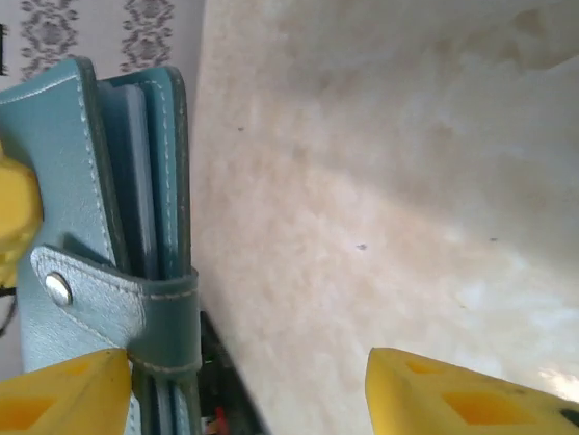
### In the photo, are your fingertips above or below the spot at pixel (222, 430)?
above

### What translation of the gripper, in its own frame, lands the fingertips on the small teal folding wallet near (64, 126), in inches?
1.6 to the left / 2.0 up / 0.9 forward

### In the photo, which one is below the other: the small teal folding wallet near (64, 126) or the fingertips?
the fingertips

